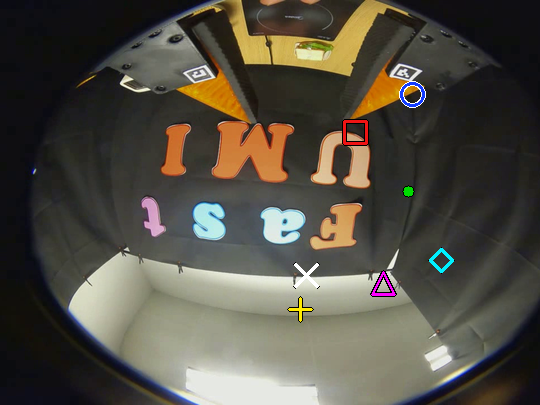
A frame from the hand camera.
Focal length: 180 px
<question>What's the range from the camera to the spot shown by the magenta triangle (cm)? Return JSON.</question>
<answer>{"result_cm": 184.9}</answer>
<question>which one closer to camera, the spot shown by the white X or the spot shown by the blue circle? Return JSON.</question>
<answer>{"result": "spot shown by the blue circle"}</answer>
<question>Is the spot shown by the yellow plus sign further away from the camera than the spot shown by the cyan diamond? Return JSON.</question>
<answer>{"result": true}</answer>
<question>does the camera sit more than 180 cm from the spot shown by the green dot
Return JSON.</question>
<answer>{"result": false}</answer>
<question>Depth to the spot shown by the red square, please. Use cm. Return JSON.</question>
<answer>{"result_cm": 70.0}</answer>
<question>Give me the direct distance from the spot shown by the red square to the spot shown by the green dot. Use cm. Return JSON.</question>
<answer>{"result_cm": 46.8}</answer>
